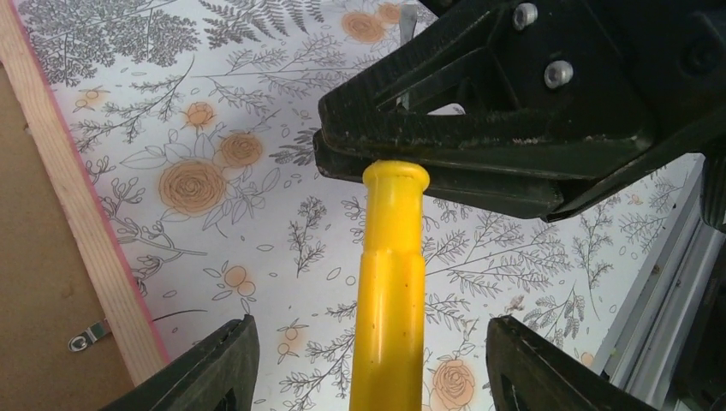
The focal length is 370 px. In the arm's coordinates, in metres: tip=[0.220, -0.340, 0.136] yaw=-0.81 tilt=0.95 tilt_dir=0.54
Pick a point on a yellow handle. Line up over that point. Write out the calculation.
Yellow handle: at (389, 318)
Spot straight below the gripper: (371, 338)
Gap right in the image ≈ 0.001 m
Gap up in the image ≈ 0.003 m
Image right, in the arm's axes = (cos(yaw), sin(yaw)) = (cos(-0.81), sin(-0.81)) = (0.689, -0.724)
Image up, in the arm's axes = (-sin(yaw), cos(yaw)) = (0.724, 0.689)
Move = gap right × image right + gap up × image up = 0.001 × (0.689, -0.724) + 0.003 × (0.724, 0.689) = (0.003, 0.001) m
New position = tip + move = (0.220, -0.340) + (0.003, 0.001) = (0.223, -0.339) m
Distance to move = √(0.003² + 0.001²) = 0.003 m
Lined up to begin with (within 0.02 m)? 0.003 < 0.02, so yes
